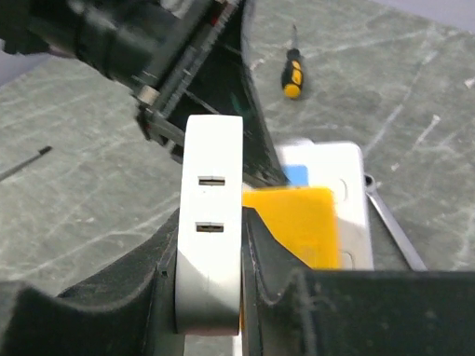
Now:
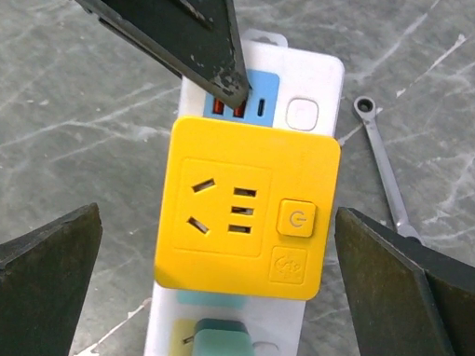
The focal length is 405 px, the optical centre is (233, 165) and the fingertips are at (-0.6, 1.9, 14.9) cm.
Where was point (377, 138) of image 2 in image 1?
[383, 206]
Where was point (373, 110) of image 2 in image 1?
[374, 184]
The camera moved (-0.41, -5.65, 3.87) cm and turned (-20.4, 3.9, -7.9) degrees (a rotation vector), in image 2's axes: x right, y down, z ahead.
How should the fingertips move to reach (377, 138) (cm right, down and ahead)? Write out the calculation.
Match in image 1: (383, 206)
Lens distortion: small
With the camera's turn undone = (383, 206) rotated by (20.4, -3.9, 7.9) degrees = (358, 79)
Shift in y = 79 - 138 = -59 px
Pixels from centre = 79 - 165 = -86 px
Depth = (focal length * move down - pixels from centre * move ahead) / shift = (405 * (-5.65) - (-86) * 3.87) / (-59) = (-2288.25 - (-332.82)) / (-59) = -1955.43 / (-59) = 33.1 cm
Right of the camera = (x - centre x) * depth / focal length = (377 - 233) * 33.1 / 405 = 11.8 cm
Down from the camera = (y - centre y) * depth / focal length = (138 - 165) * 33.1 / 405 = -2.2 cm
From the fingertips = (right, down, depth) - fingertips = (11.8, -2.2, 33.1) - (-0.6, 1.9, 14.9) = (12.4, -4.1, 18.2) cm
Between the fingers? no
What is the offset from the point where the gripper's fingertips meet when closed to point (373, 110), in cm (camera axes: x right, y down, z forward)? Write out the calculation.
Match in image 1: (374, 184)
Lens distortion: small
With the camera's turn undone = (374, 184) rotated by (20.4, -3.9, 7.9) degrees = (355, 56)
Shift in y = 56 - 110 = -54 px
Pixels from centre = 56 - 165 = -109 px
Depth = (focal length * move down - pixels from centre * move ahead) / shift = (405 * (-5.65) - (-109) * 3.87) / (-54) = (-2288.25 - (-421.83)) / (-54) = -1866.42 / (-54) = 34.6 cm
Right of the camera = (x - centre x) * depth / focal length = (373 - 233) * 34.6 / 405 = 12.0 cm
Down from the camera = (y - centre y) * depth / focal length = (110 - 165) * 34.6 / 405 = -4.7 cm
From the fingertips = (right, down, depth) - fingertips = (12.0, -4.7, 34.6) - (-0.6, 1.9, 14.9) = (12.6, -6.6, 19.7) cm
Between the fingers? no
